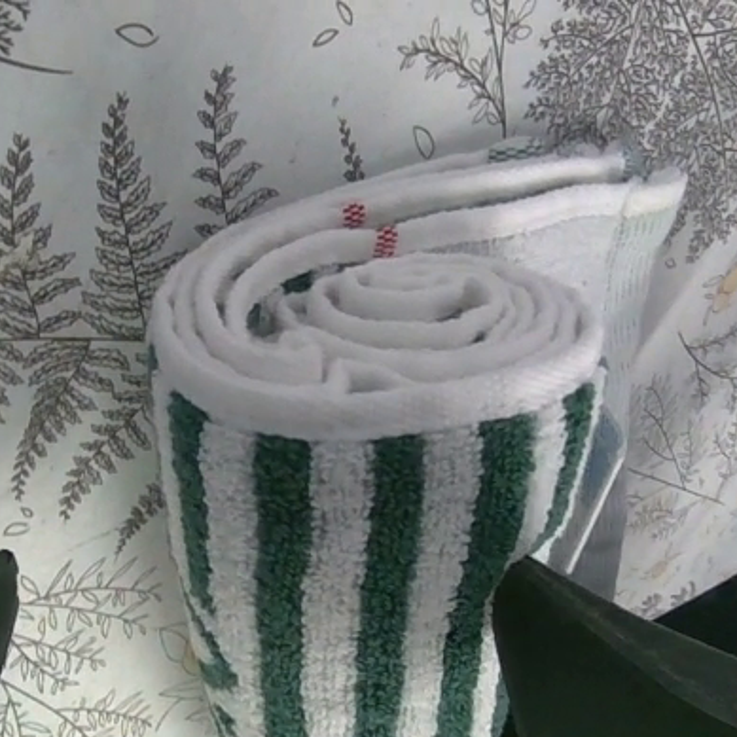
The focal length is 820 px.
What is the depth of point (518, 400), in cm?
12.4
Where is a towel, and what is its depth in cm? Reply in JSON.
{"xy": [381, 377], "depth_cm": 12.5}
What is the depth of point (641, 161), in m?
0.207
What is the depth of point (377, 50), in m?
0.153
